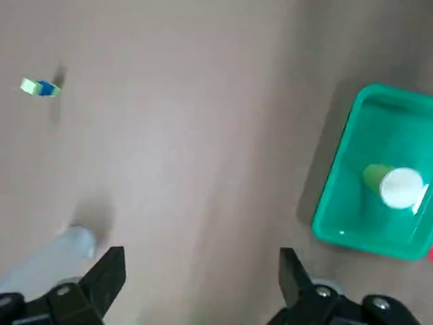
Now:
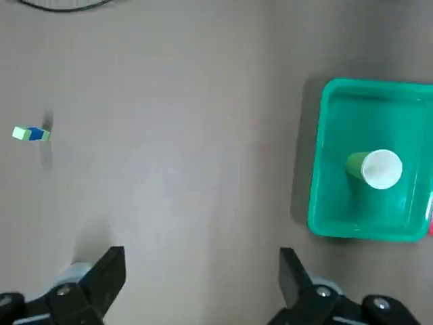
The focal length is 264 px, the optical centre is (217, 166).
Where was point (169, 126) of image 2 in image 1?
[189, 105]
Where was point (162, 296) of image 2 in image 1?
[154, 273]
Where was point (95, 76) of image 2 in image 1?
[118, 36]
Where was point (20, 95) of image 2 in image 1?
[33, 43]
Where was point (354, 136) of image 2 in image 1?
[377, 147]
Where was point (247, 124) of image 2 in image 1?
[271, 116]
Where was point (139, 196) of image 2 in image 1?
[147, 172]
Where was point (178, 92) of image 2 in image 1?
[204, 69]
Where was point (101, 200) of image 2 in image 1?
[107, 169]
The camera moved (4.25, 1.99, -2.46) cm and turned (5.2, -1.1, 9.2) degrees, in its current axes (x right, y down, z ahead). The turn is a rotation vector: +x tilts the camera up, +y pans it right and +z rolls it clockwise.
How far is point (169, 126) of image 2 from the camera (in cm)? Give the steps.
Same point in image 1: (189, 105)
Lens distortion: small
Without the rotation = (189, 105) rotated by (-5.2, 1.1, -9.2) degrees = (187, 135)
Shift in x = 187 - 169 = 18 px
Pixels from centre = 187 - 217 = -30 px
Depth = (focal length * move right - pixels from centre * move ahead) / shift = (264 * 4.25 - (-30) * (-2.46)) / 18 = (1122 - 73.8) / 18 = 1048.2 / 18 = 58.2 cm
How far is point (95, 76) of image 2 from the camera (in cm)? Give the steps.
Same point in image 1: (118, 36)
Lens distortion: small
Without the rotation = (118, 36) rotated by (-5.2, 1.1, -9.2) degrees = (110, 81)
Shift in x = 110 - 95 = 15 px
Pixels from centre = 110 - 217 = -107 px
Depth = (focal length * move right - pixels from centre * move ahead) / shift = (264 * 4.25 - (-107) * (-2.46)) / 15 = (1122 - 263.22) / 15 = 858.78 / 15 = 57.3 cm
